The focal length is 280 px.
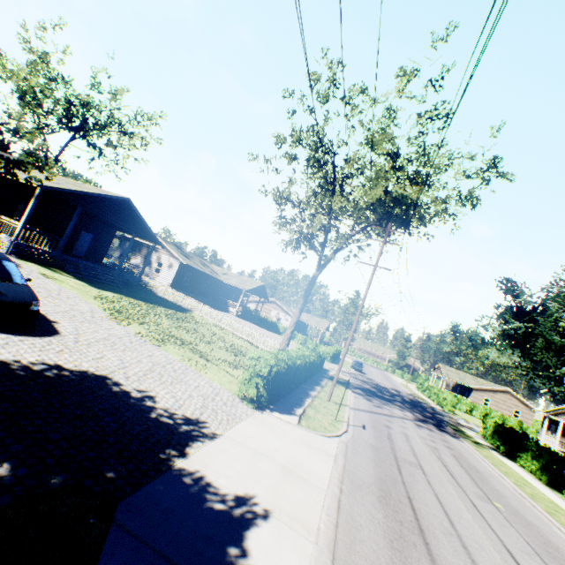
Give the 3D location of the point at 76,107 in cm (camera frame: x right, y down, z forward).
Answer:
(-2556, -2173, 3503)

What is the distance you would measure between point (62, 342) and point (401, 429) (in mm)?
18374

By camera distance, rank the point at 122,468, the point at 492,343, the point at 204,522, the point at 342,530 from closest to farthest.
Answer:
the point at 204,522 < the point at 122,468 < the point at 342,530 < the point at 492,343

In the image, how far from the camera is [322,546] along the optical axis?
5.48 metres

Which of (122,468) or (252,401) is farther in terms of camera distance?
(252,401)

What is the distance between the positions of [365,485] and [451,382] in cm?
7131

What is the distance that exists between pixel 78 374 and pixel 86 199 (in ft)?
52.6

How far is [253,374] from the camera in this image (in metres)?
11.8

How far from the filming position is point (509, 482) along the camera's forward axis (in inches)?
590

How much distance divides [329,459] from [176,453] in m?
5.27

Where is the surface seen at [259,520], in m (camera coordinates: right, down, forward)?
(-0.43, 4.59, 5.45)

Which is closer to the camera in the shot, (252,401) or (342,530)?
(342,530)

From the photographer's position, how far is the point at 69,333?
10086 millimetres

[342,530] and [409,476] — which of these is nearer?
[342,530]

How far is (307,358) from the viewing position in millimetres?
18609

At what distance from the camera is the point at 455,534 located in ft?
25.7

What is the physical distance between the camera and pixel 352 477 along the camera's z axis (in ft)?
28.8

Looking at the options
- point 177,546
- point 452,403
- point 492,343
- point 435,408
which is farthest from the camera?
point 452,403

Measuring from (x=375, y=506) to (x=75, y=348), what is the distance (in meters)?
10.2

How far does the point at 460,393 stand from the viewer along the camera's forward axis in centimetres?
5984

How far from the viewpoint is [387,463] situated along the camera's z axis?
36.3 ft

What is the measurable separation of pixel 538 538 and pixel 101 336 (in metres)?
17.2

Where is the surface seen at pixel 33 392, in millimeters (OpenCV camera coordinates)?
(-5563, 2461, 6324)
